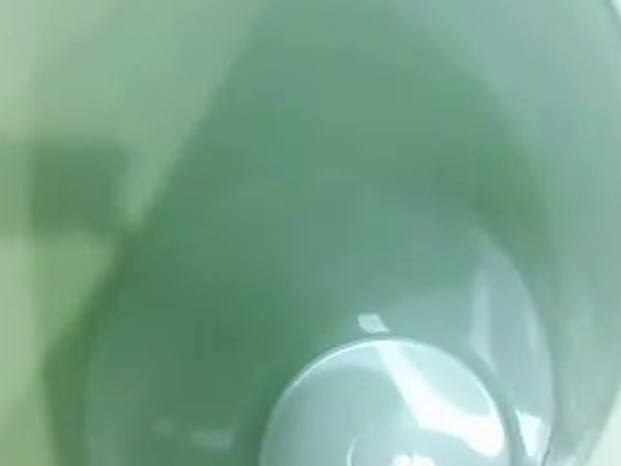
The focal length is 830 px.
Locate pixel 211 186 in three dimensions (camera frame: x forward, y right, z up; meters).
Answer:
(0.148, -0.018, 0.008)

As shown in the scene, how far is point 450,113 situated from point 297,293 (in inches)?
2.22

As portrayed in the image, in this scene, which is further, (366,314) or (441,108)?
(366,314)

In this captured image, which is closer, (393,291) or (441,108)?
(441,108)

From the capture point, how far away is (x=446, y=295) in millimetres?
160

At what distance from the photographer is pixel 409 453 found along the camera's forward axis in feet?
0.535

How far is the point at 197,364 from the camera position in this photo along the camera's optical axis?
16.3 centimetres

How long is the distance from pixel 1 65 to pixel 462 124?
72mm

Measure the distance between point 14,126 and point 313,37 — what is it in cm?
5.0

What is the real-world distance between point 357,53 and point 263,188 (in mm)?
35

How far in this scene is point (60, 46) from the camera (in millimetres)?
122

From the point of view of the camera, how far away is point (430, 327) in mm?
168

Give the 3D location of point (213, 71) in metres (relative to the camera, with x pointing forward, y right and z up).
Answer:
(0.133, -0.016, 0.026)

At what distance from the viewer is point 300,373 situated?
0.176 metres

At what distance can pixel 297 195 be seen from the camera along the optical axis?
0.153 m

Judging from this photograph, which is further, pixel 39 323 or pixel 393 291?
pixel 393 291

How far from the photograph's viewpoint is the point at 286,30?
127mm

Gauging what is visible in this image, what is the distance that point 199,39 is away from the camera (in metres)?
0.128

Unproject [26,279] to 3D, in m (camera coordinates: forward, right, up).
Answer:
(0.134, -0.048, -0.008)

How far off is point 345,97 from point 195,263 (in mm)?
45

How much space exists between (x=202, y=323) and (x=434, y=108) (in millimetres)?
64
